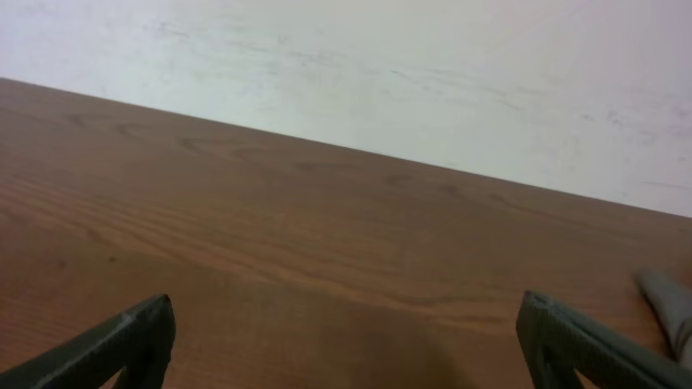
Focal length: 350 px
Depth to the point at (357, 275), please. 353 millimetres
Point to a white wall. (433, 76)
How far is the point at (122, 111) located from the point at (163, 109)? 66 millimetres
